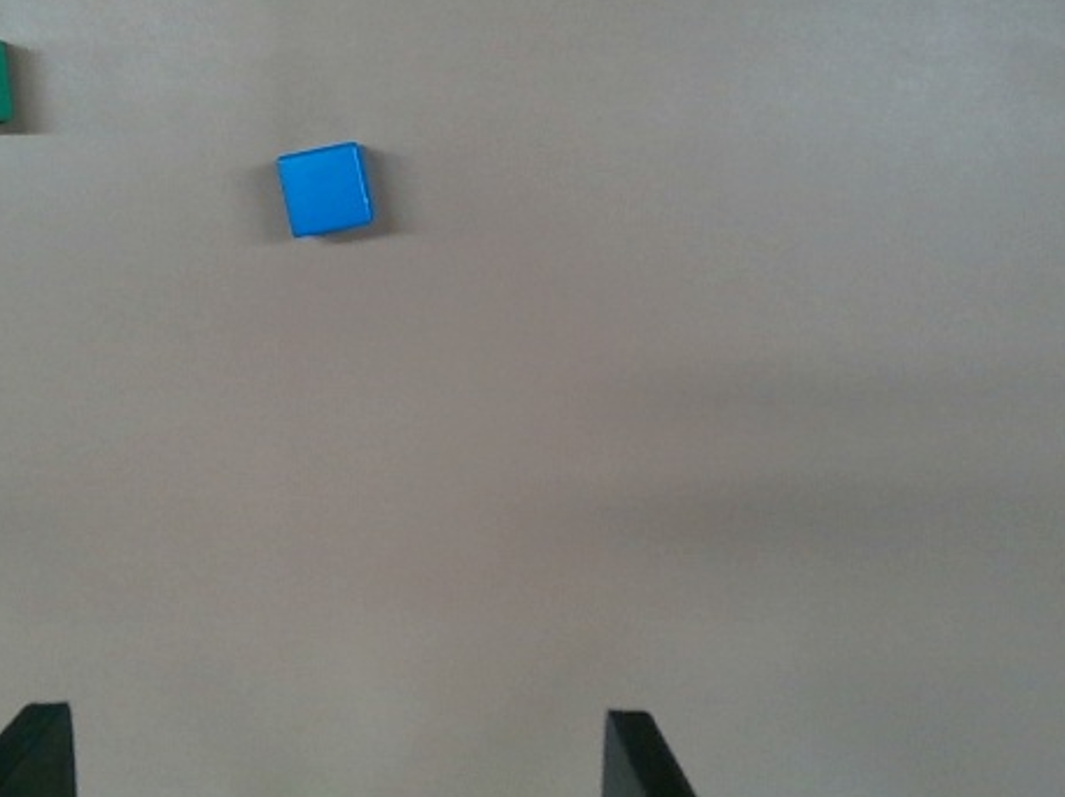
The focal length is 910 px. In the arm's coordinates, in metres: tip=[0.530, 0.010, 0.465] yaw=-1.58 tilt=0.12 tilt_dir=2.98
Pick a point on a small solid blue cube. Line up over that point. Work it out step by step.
Small solid blue cube: pixel (327, 199)
Where the gripper would land: (398, 330)
Gap right in the image ≈ -0.041 m
Gap up in the image ≈ 0.089 m
Image right, in the arm's axes = (cos(yaw), sin(yaw)) = (cos(-1.58), sin(-1.58)) = (-0.009, -1.000)
Image up, in the arm's axes = (-sin(yaw), cos(yaw)) = (1.000, -0.009)
Move = gap right × image right + gap up × image up = -0.041 × (-0.009, -1.000) + 0.089 × (1.000, -0.009) = (0.089, 0.040) m
New position = tip + move = (0.530, 0.010) + (0.089, 0.040) = (0.619, 0.050) m
Length of the move = √(0.089² + 0.040²) = 0.098 m
Lined up to begin with (within 0.02 m)? 0.098 ≥ 0.02, so no
